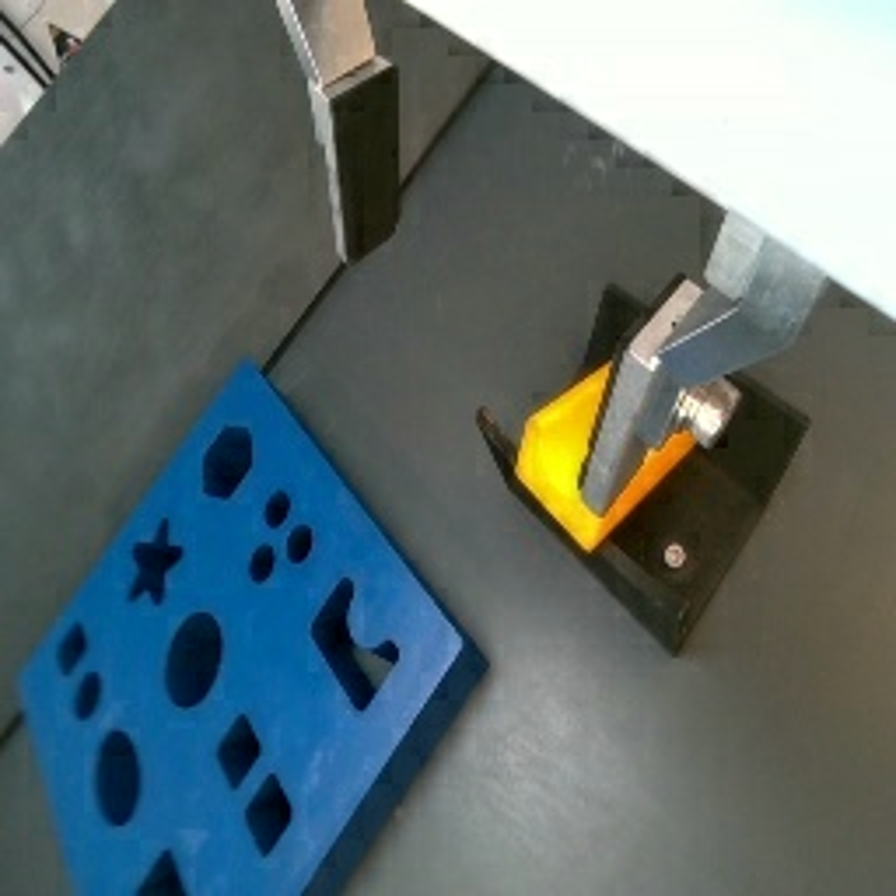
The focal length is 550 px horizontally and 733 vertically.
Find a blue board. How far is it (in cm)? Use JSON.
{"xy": [246, 684], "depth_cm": 30.9}
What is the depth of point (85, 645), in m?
0.381
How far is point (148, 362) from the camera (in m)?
0.418
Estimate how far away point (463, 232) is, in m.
0.423
